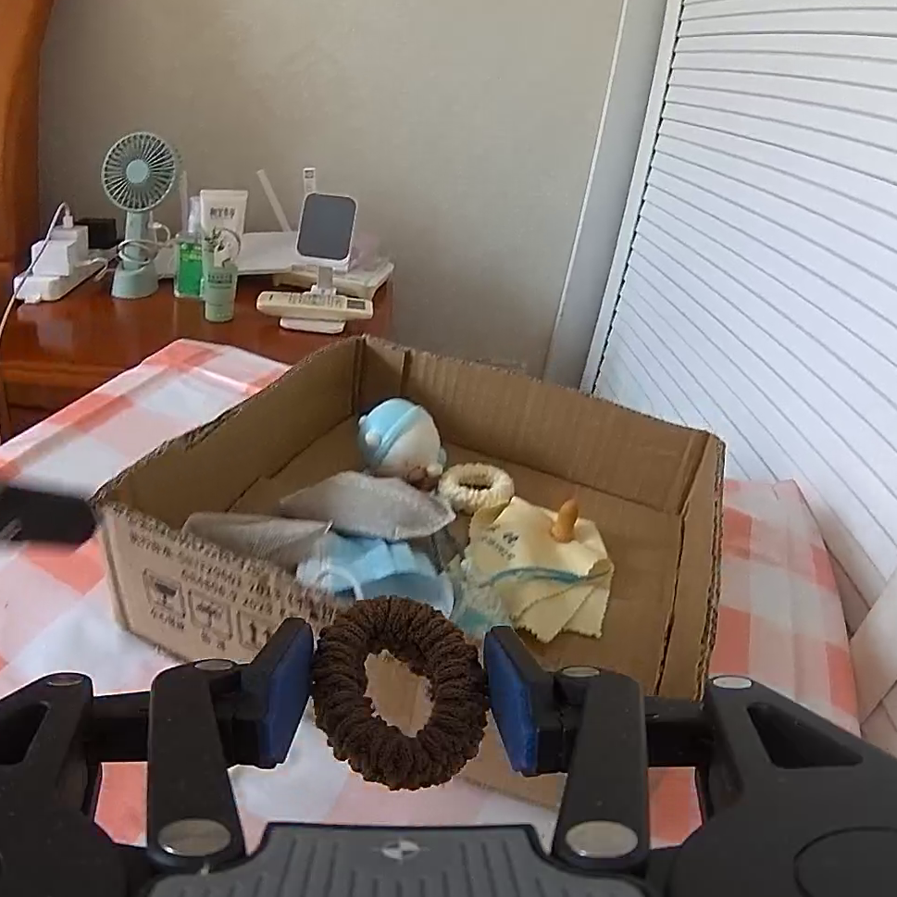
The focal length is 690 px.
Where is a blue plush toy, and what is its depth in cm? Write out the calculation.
Position in the image: (400, 442)
Endpoints: (358, 428), (442, 450)
Size in pixels = √((442 - 358)² + (450 - 428)²) = 87 px
Actual size ≈ 5.1 cm
Distance from the camera = focal length × actual size / size in pixels = 690 × 5.1 / 87 = 40.4 cm
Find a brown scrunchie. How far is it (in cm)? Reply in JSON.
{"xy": [400, 627], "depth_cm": 14.7}
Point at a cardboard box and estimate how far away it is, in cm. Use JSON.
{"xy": [641, 476], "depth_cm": 43.0}
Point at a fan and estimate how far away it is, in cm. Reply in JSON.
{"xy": [143, 167], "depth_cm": 75.3}
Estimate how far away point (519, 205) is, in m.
0.97
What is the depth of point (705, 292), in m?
0.70
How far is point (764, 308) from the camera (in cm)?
57.8
